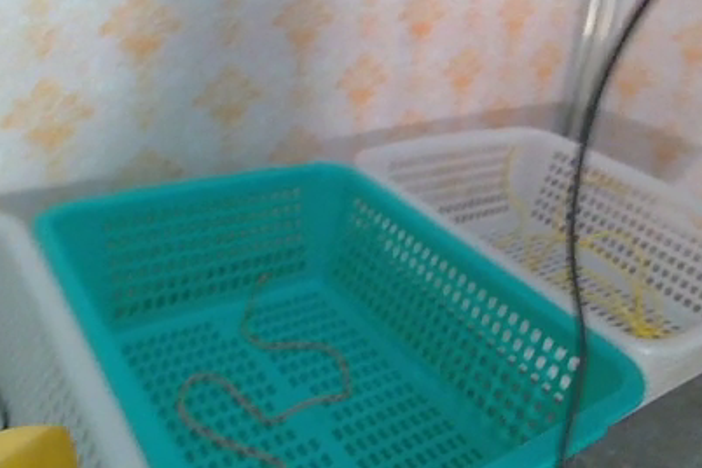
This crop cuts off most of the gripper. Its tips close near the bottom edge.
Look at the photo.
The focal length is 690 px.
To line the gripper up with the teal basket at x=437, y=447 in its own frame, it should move 0.017 m to the right and 0.275 m down.
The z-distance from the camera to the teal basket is 0.459 m.
